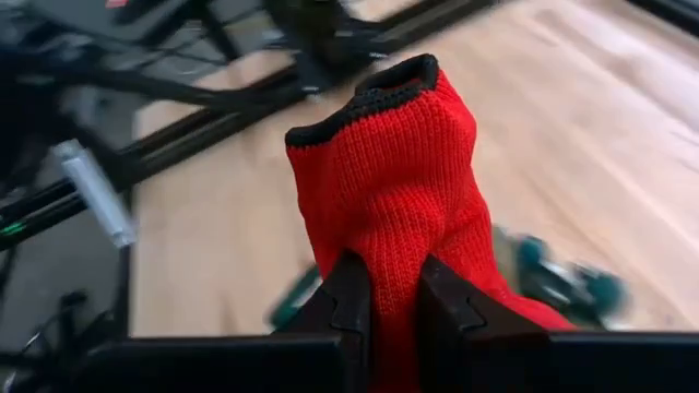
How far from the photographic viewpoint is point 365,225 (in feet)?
0.29

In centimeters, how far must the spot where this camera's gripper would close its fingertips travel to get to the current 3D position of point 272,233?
33.6

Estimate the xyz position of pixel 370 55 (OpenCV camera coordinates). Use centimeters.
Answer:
(2.0, -20.7, 51.2)

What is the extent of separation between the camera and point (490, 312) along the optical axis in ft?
0.21

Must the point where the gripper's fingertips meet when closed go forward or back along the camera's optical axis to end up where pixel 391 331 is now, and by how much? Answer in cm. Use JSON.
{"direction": "back", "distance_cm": 2.8}

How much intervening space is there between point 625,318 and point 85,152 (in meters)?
0.65

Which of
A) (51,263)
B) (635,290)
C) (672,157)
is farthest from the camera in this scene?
(51,263)

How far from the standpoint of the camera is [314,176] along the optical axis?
0.10 m

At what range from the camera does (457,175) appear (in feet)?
0.31

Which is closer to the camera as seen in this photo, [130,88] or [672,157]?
[672,157]

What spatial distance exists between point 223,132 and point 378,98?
505mm

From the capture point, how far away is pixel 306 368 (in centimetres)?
3.5

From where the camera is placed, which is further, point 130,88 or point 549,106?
point 130,88

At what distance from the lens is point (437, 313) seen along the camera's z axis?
0.222ft

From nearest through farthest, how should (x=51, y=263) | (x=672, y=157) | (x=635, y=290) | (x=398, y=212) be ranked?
1. (x=398, y=212)
2. (x=635, y=290)
3. (x=672, y=157)
4. (x=51, y=263)

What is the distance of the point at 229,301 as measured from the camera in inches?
15.41

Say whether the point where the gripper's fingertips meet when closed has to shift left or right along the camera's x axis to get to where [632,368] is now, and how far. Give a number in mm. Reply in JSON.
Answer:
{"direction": "right", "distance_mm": 18}

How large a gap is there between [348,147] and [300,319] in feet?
0.14

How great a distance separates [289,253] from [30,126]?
1.180 ft

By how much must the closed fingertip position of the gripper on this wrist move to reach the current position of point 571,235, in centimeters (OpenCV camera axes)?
(18.9, 1.7, 21.6)

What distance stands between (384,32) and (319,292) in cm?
54.6

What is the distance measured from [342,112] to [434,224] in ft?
0.12

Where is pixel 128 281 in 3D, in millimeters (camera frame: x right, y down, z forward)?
(-296, 109, 452)

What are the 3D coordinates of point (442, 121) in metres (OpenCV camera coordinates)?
(0.021, -0.019, 0.088)

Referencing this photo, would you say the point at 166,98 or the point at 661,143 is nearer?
the point at 661,143

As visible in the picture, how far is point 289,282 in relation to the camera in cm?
38.3

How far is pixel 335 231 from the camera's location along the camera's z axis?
0.10 m
